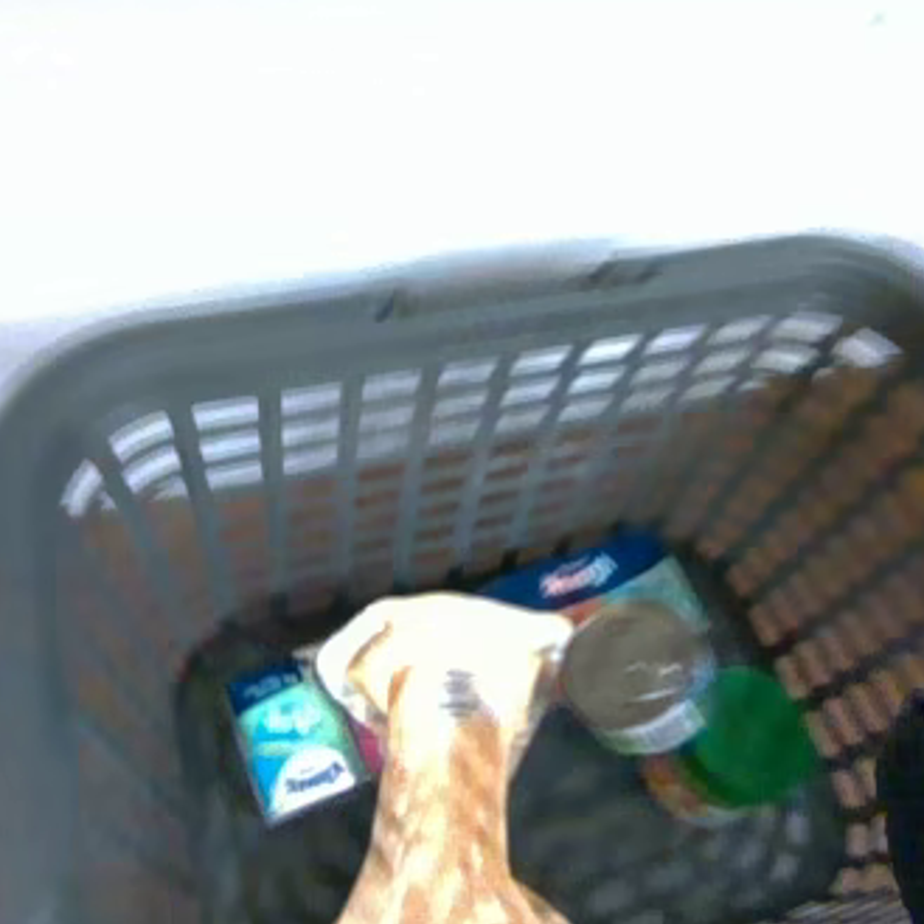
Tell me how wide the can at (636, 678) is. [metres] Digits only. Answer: 0.077
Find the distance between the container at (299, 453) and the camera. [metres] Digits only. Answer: 0.420
